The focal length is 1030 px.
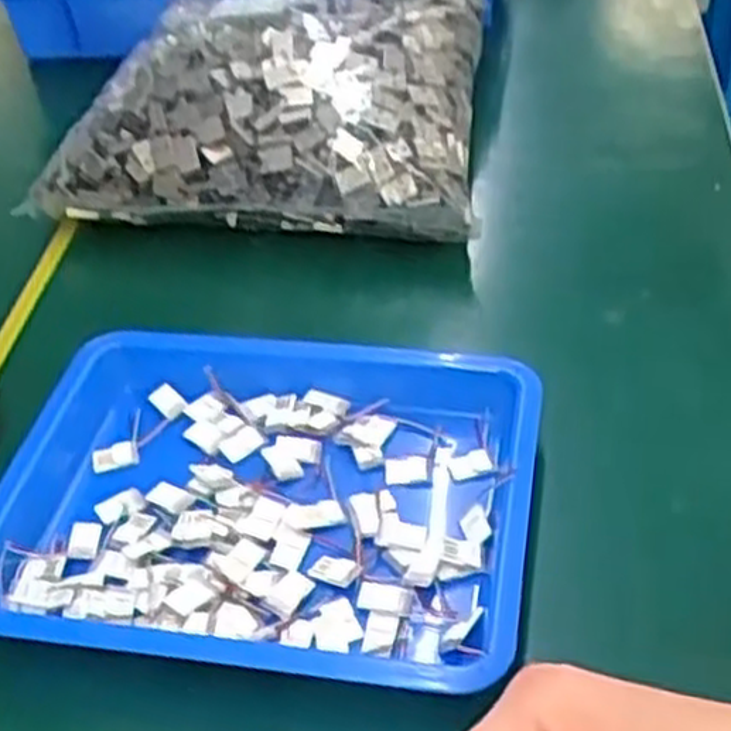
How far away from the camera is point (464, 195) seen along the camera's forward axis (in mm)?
555

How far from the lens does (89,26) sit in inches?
29.30

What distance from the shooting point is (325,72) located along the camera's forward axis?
56.6cm

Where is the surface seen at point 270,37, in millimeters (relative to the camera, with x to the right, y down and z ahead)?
(-52, -180, 583)

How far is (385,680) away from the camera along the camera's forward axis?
1.120 feet

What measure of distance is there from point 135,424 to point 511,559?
19.1 cm

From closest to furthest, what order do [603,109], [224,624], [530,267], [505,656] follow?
[505,656] < [224,624] < [530,267] < [603,109]

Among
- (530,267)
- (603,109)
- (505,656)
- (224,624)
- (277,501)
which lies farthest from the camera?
(603,109)

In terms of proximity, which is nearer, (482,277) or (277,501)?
(277,501)

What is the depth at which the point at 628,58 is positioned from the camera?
0.737 meters

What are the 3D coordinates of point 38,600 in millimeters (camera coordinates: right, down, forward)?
(-126, 90, 389)

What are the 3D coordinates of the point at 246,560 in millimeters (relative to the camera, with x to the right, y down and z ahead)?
(-47, 77, 402)

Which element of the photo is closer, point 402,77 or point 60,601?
point 60,601

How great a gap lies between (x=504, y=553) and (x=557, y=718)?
0.166 meters

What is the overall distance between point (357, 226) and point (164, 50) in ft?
0.512

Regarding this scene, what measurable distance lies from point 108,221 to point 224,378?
0.530 ft

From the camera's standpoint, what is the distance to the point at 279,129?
554 mm

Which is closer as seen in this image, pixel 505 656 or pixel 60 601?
pixel 505 656

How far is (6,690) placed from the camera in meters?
0.376

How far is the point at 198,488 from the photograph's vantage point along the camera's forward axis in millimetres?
434

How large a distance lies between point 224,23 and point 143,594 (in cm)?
35.2

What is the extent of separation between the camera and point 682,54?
72.9 cm

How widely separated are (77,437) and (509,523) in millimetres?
204
